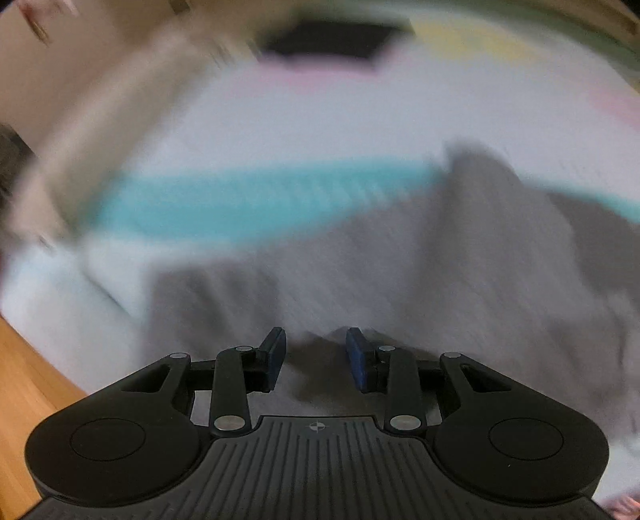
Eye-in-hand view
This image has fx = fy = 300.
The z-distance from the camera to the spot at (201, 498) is 3.9 centimetres.
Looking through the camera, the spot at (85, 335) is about 27.7 centimetres away.
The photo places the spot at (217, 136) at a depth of 39.7 centimetres.
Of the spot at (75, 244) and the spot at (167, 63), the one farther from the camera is the spot at (167, 63).
